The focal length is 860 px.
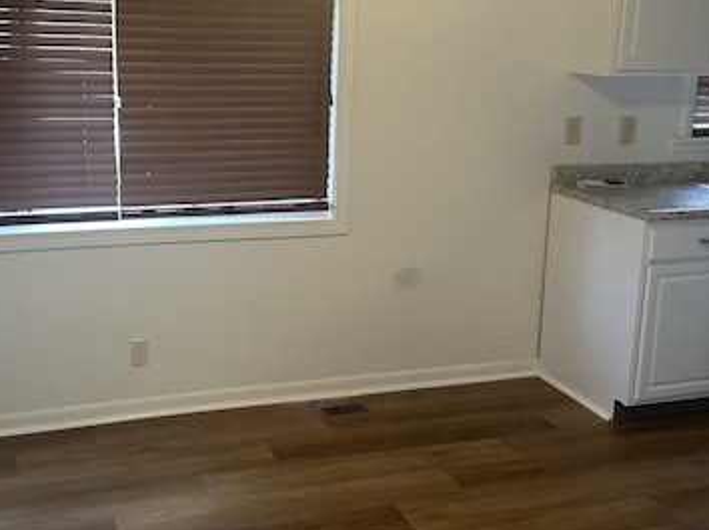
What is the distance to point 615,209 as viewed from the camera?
3532mm

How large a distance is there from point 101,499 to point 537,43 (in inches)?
98.2

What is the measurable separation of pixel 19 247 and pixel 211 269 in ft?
2.43

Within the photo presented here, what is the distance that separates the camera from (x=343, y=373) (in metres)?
3.74

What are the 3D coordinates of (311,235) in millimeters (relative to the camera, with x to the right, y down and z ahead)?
(-179, -125, 3519)

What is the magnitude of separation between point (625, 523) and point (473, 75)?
1.80 m

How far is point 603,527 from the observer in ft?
9.40

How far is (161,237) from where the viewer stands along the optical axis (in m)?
3.27

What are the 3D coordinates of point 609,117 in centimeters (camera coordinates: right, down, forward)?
(112, -66, 391)

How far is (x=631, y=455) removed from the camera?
11.0 feet

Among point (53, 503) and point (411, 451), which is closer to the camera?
point (53, 503)

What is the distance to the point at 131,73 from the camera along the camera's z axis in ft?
10.2

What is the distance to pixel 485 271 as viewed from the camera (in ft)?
12.7

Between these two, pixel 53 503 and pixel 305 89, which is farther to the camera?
pixel 305 89

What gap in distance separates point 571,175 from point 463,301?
73 cm

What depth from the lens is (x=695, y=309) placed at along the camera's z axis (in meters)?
3.57

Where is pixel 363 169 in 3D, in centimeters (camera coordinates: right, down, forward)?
(3, -40, 353)

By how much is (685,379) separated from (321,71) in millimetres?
1916

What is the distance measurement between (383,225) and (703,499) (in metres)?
1.52

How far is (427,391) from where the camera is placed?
3.85 metres

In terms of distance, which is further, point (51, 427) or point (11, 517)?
point (51, 427)
